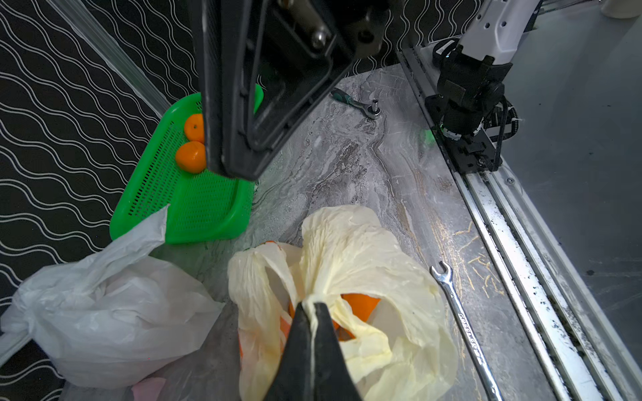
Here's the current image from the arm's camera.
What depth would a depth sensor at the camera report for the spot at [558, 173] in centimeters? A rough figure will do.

about 37 centimeters

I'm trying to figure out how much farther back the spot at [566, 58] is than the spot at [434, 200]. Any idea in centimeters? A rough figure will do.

about 9 centimeters

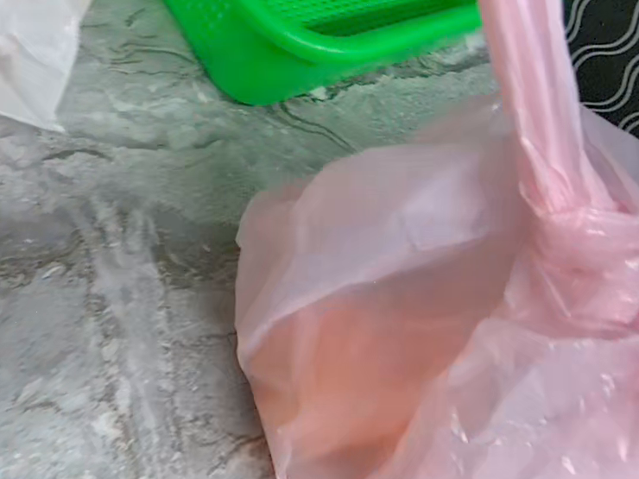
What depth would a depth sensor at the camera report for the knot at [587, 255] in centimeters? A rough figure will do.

about 19 centimeters

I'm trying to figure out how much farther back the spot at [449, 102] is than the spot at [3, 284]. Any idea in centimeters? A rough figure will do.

about 28 centimeters

